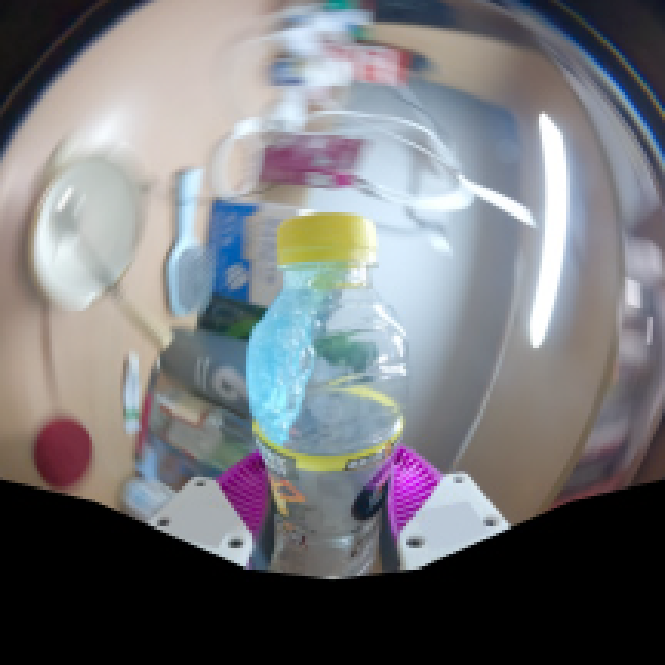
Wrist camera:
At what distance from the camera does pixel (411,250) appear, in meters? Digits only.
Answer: 0.516
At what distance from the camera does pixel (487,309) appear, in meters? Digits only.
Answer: 0.501
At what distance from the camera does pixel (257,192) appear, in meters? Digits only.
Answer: 0.378
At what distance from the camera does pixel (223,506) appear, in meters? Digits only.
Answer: 0.074
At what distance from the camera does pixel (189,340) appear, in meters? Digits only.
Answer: 0.283
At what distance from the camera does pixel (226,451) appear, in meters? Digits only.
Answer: 0.305
